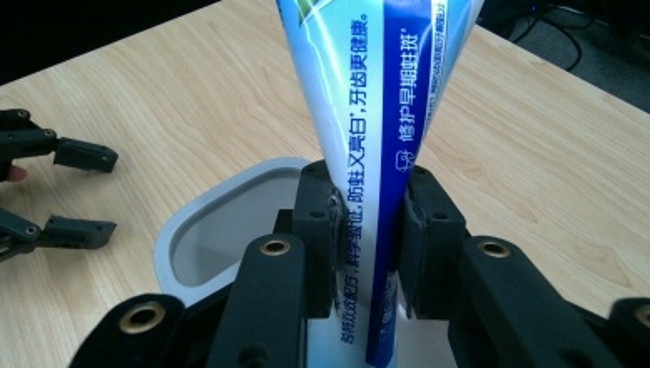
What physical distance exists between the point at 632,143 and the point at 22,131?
479 mm

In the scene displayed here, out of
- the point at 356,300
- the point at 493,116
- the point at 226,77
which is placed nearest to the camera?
the point at 356,300

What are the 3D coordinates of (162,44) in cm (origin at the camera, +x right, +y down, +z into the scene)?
(-17.9, -15.4, 40.1)

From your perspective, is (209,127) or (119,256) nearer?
(119,256)

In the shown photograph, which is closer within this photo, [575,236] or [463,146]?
[575,236]

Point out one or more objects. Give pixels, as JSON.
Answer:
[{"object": "toothpaste tube", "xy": [381, 104]}]

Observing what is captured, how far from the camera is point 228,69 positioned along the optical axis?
1.220ft

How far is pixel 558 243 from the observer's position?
25.4 centimetres

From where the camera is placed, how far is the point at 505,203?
0.899 feet

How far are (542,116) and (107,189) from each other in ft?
1.244

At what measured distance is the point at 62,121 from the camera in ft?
1.106

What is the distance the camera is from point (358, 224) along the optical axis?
88 millimetres

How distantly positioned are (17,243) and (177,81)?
0.203 metres

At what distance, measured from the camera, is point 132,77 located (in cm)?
36.9

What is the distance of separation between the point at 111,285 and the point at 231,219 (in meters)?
0.147

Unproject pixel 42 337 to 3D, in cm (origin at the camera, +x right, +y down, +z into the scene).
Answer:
(-17.5, 9.5, 22.9)

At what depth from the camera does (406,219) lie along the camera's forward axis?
84 mm

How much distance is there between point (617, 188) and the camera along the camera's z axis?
10.97 inches
